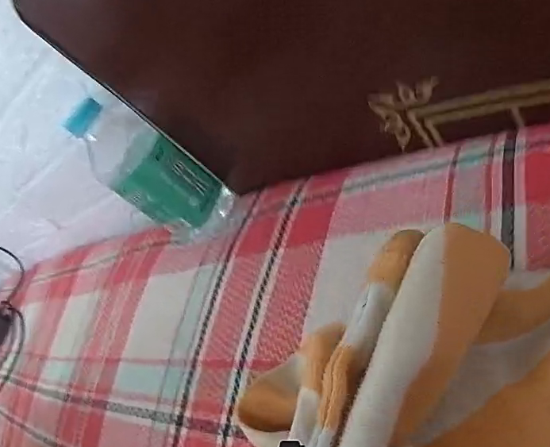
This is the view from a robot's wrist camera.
[request] The spot at (267, 30): more than 140 mm from the lens or not? Write 1 for yes and 0 for no.
[reply] 1
[request] What's the distance from my viewpoint to the spot at (276, 212)? Tell me briefly.
[reply] 355 mm or so.
[request] The spot at (455, 187) — depth? Tell me briefly.
[reply] Approximately 249 mm.
[request] How far does the spot at (431, 137) lie from the point of view of this shot? Tell me briefly.
[reply] Approximately 292 mm.
